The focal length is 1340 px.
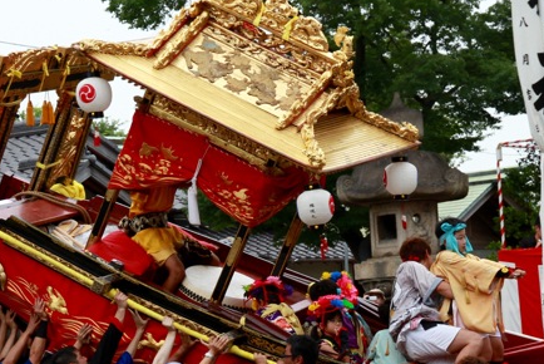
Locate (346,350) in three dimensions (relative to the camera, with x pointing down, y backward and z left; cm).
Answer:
(121, -958, -53)

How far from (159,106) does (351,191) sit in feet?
21.2

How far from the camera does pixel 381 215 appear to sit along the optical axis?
52.6ft

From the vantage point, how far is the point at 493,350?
8814 mm

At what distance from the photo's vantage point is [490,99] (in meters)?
18.2

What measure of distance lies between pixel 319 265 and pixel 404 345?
606 inches

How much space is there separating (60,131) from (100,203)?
30.2 inches

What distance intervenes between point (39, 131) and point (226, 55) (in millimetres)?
15979

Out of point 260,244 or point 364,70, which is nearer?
point 364,70

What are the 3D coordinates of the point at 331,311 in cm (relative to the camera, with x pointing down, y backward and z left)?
(93, -959, -43)

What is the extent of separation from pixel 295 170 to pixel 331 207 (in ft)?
1.28

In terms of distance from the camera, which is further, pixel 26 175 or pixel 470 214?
pixel 470 214

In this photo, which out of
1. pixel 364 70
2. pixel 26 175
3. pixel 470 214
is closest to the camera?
pixel 364 70

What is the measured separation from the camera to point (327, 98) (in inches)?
357

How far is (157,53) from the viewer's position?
9397mm

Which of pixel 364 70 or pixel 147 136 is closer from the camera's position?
pixel 147 136

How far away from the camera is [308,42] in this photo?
9.66 meters

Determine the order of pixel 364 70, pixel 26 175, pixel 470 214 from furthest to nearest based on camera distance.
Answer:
pixel 470 214 → pixel 26 175 → pixel 364 70

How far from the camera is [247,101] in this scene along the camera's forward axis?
9031mm

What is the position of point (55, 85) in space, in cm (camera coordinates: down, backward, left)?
(-73, -1034, 166)

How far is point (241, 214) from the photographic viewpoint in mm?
9423

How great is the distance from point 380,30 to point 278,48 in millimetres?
8463

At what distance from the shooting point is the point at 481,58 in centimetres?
1832
